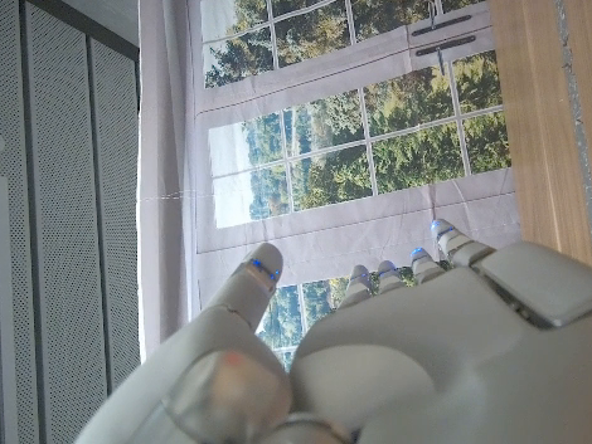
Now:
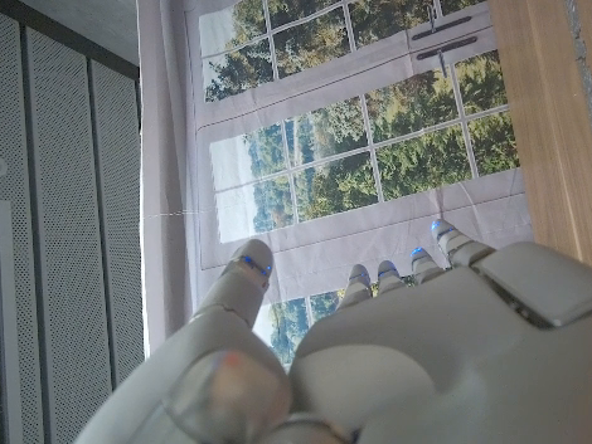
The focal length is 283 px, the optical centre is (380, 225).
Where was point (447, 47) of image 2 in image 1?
[446, 44]
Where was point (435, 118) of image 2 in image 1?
[431, 115]
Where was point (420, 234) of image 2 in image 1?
[411, 228]
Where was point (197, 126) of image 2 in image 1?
[196, 111]
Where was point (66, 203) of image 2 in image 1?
[63, 181]
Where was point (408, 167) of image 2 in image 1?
[403, 162]
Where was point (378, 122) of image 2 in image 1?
[375, 116]
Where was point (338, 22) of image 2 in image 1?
[339, 13]
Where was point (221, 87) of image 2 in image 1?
[221, 73]
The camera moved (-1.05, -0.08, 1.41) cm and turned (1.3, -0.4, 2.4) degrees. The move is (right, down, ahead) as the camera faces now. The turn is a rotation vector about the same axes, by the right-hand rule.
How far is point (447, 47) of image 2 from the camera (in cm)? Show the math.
Same point in image 1: (446, 44)
Lens distortion: small, but non-square pixels can throw off triangulation
Estimated depth ≈ 59.0 cm
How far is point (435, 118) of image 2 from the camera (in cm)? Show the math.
Same point in image 1: (431, 115)
Lens distortion: small, but non-square pixels can throw off triangulation
Estimated depth ≈ 58.7 cm
